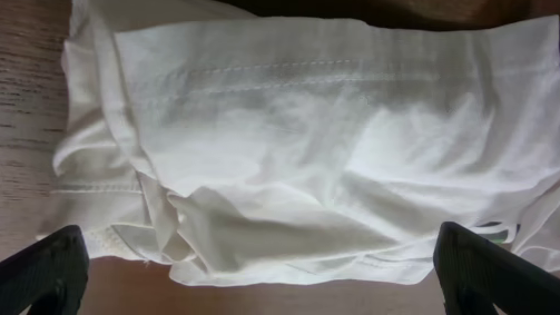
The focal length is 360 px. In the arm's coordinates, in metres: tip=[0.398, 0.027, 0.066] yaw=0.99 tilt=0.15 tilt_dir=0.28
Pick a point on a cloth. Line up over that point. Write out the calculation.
Cloth: pixel (278, 147)
Going straight down, the gripper lands at: (249, 152)
Offset right in the image ≈ 0.010 m
Offset up in the image ≈ 0.001 m
Image right, in the arm's axes = (cos(yaw), sin(yaw)) = (cos(0.99), sin(0.99)) = (0.549, 0.836)
Image up, in the arm's axes = (-sin(yaw), cos(yaw)) = (-0.836, 0.549)
Move = offset right × image right + offset up × image up = 0.010 × (0.549, 0.836) + 0.001 × (-0.836, 0.549) = (0.005, 0.009) m
New position = tip + move = (0.398, 0.027) + (0.005, 0.009) = (0.403, 0.036) m
Distance to move = √(0.005² + 0.009²) = 0.010 m
Lined up to begin with (within 0.02 m)? 0.010 < 0.02, so yes
